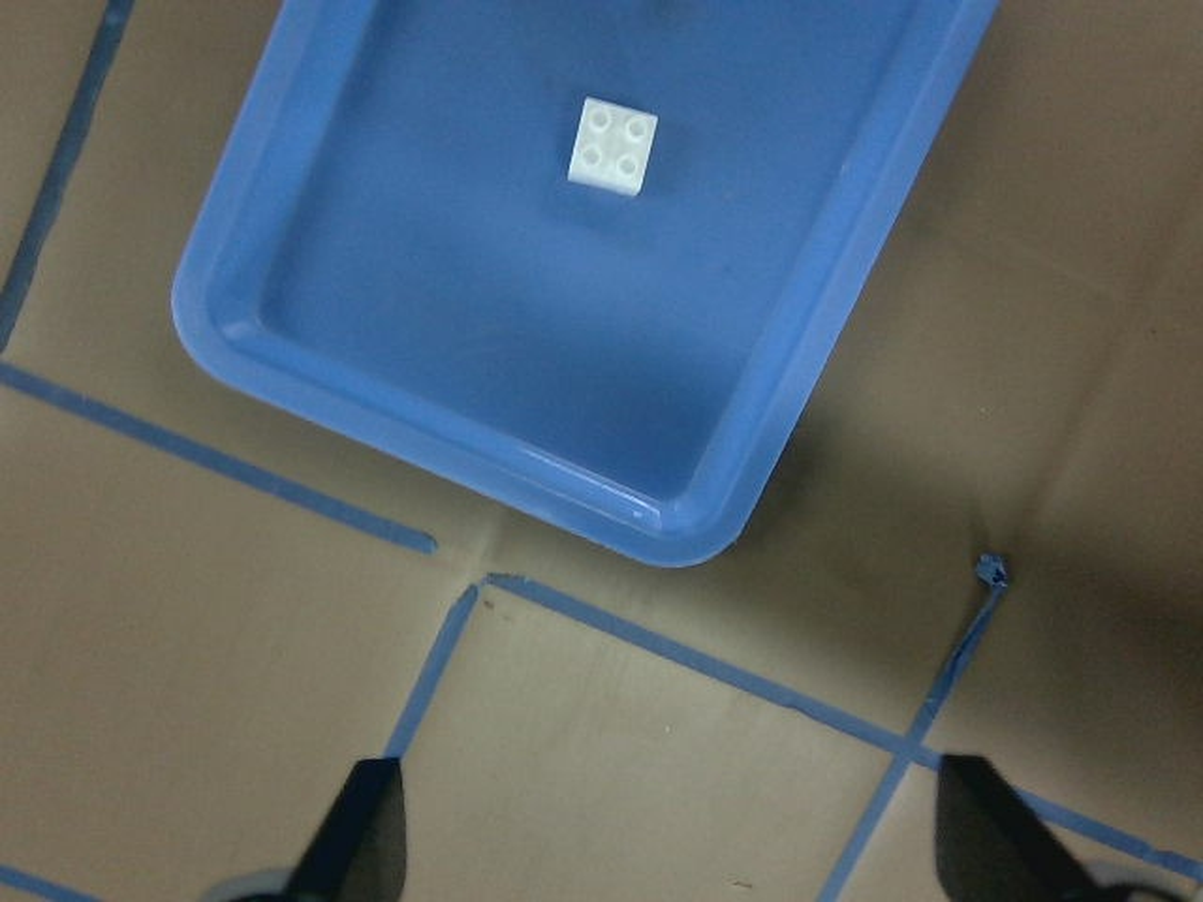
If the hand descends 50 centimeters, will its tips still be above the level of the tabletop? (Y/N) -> N
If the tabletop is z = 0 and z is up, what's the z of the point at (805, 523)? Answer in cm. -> ~0.0 centimeters
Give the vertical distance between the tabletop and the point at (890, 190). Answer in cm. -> ~2.9 centimeters
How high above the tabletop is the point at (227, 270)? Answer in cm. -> ~3.1 centimeters
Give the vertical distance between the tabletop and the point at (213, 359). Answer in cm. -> ~4.3 centimeters
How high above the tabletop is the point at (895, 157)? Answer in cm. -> ~2.6 centimeters
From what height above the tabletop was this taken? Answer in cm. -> ~42.4 centimeters
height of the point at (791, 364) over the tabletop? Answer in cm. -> ~3.0 centimeters
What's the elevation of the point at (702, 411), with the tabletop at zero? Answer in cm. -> ~0.0 centimeters
